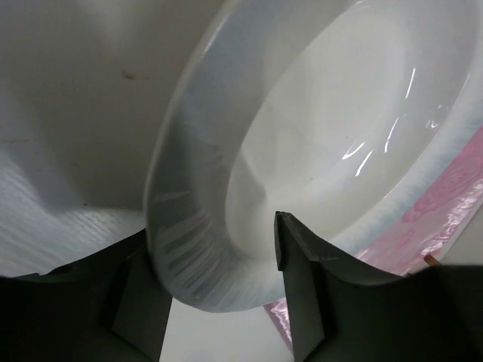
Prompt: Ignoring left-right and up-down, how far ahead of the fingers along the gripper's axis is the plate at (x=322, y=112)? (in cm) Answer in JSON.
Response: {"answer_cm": 3.4}

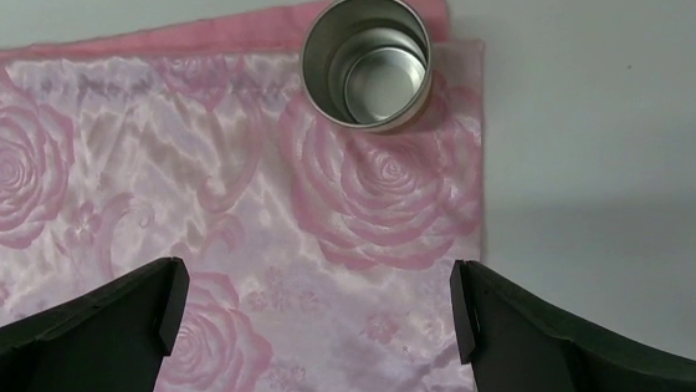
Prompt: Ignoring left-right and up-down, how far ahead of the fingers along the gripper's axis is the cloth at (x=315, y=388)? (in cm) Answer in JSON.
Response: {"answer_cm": 5.2}

